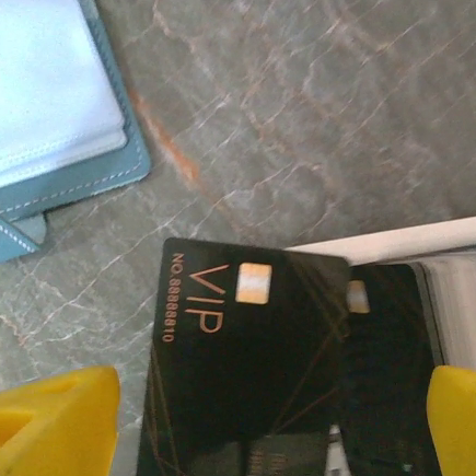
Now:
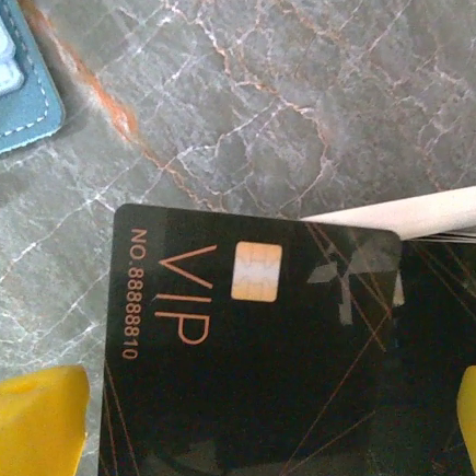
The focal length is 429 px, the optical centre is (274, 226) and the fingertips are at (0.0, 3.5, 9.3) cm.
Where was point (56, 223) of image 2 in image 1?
[135, 242]
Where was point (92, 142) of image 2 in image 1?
[166, 185]
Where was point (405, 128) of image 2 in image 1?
[387, 181]
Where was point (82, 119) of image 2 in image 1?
[160, 169]
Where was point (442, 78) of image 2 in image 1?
[413, 147]
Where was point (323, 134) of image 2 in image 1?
[328, 184]
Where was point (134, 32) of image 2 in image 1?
[199, 112]
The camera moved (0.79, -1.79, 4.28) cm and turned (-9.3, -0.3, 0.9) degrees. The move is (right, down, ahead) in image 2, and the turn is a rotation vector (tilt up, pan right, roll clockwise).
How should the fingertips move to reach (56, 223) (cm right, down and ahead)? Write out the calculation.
Match in image 1: (135, 242)
Lens distortion: small
With the camera's turn undone = (135, 242) rotated by (9.3, 0.3, -0.9) degrees = (136, 174)
Disparity in x = 136 − 56 = 80 px
Pixels from centre = 136 − 274 = -138 px
Depth = (focal length × move right − pixels from centre × move ahead) ÷ disparity = (429 × 0.79 − (-138) × 4.28) ÷ 80 = (338.91 − (-590.64)) ÷ 80 = 929.55 ÷ 80 = 11.6 cm
Right of the camera = (x − centre x) × depth ÷ focal length = (56 − 274) × 11.6 ÷ 429 = -5.9 cm
Down from the camera = (y − centre y) × depth ÷ focal length = (223 − 226) × 11.6 ÷ 429 = -0.1 cm
From the fingertips = (right, down, depth) − fingertips = (-5.9, -0.1, 11.6) − (0.0, 3.5, 9.3) = (-5.9, -3.6, 2.3) cm
Between the fingers? no
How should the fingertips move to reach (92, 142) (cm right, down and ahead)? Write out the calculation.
Match in image 1: (166, 185)
Lens distortion: small
With the camera's turn undone = (166, 185) rotated by (9.3, 0.3, -0.9) degrees = (164, 115)
Disparity in x = 164 − 92 = 72 px
Pixels from centre = 164 − 274 = -110 px
Depth = (focal length × move right − pixels from centre × move ahead) ÷ disparity = (429 × 0.79 − (-110) × 4.28) ÷ 72 = (338.91 − (-470.8)) ÷ 72 = 809.71 ÷ 72 = 11.2 cm
Right of the camera = (x − centre x) × depth ÷ focal length = (92 − 274) × 11.2 ÷ 429 = -4.8 cm
Down from the camera = (y − centre y) × depth ÷ focal length = (142 − 226) × 11.2 ÷ 429 = -2.2 cm
From the fingertips = (right, down, depth) − fingertips = (-4.8, -2.2, 11.2) − (0.0, 3.5, 9.3) = (-4.8, -5.7, 1.9) cm
Between the fingers? no
